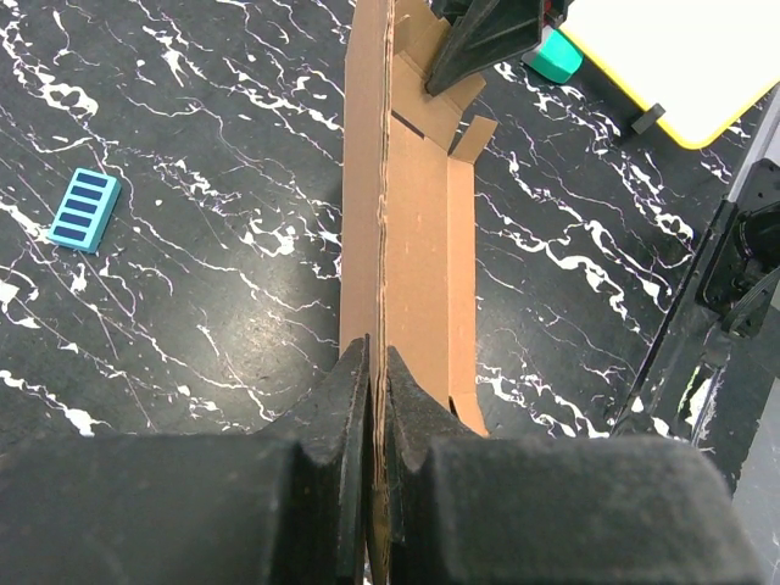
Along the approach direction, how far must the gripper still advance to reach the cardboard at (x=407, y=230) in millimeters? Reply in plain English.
The fingertips would draw even with the cardboard at (x=407, y=230) after a forward move of 165 millimeters.
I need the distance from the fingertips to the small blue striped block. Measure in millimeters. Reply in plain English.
The small blue striped block sits 299 millimeters from the gripper's fingertips.
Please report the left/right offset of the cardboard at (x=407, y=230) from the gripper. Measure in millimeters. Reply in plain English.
To be in line with the cardboard at (x=407, y=230), the fingertips should slide 19 millimeters right.
